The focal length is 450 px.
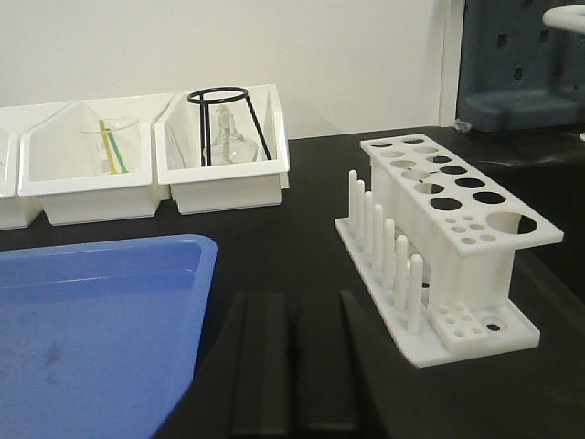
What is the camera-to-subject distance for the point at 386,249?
1.269 feet

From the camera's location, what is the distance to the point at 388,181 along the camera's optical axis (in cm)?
41.9

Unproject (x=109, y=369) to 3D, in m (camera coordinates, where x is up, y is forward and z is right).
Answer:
(-0.124, 0.345, -0.139)

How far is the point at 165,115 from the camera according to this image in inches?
23.00

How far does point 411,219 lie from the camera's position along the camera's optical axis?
1.224 feet

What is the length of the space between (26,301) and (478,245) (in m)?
0.402

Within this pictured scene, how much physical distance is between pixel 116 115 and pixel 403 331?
0.573 m

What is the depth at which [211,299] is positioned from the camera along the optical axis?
414 mm

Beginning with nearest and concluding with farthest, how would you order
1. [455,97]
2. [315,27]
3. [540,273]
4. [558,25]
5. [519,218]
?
[519,218]
[540,273]
[558,25]
[315,27]
[455,97]

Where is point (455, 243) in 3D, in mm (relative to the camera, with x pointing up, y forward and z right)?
(-24, 293, 105)

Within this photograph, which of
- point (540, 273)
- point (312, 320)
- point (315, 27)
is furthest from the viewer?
point (315, 27)

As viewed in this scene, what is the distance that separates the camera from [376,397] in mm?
71

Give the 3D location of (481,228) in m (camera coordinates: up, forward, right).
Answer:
(-0.015, 0.310, 0.128)

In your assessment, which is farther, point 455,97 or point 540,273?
point 455,97

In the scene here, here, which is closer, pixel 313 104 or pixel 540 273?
pixel 540 273

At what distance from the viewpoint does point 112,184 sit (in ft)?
1.742

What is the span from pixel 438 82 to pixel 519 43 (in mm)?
136

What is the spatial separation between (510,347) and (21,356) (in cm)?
37.9

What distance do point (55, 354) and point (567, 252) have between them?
1.519 ft

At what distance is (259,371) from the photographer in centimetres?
8.0

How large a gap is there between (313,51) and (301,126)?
13.0 cm

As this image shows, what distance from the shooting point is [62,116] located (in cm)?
64.0

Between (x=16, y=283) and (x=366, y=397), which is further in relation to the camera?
(x=16, y=283)
